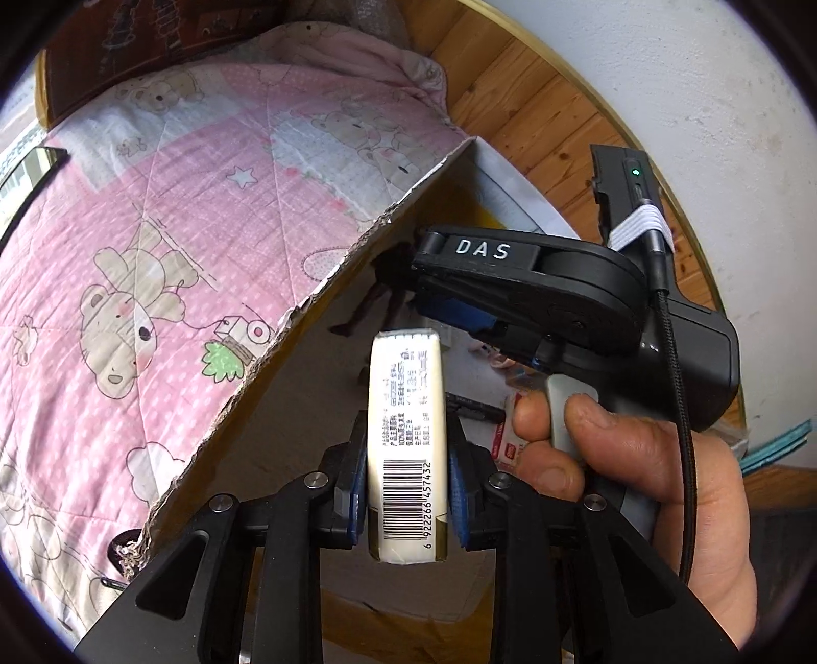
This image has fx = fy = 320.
Is a gripper opening of 38 mm too small to fit around the cream packet? Return a boolean. -> false
On the screen, to get to the cream packet, which vertical direction does the cardboard box seen at (327, 286) need to take? -> down
